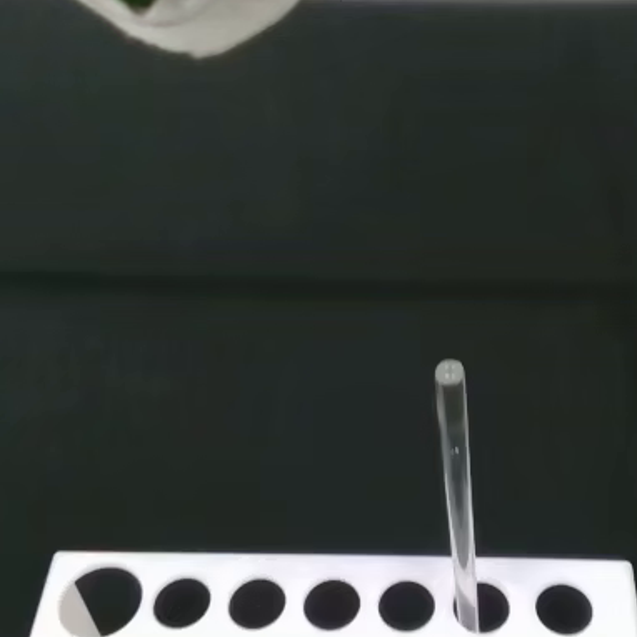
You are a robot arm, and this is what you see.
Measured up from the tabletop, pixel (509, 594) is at 0.088m.
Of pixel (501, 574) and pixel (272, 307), pixel (272, 307) is lower.
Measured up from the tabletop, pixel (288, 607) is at 0.088m.
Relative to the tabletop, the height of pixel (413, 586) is 0.080m.
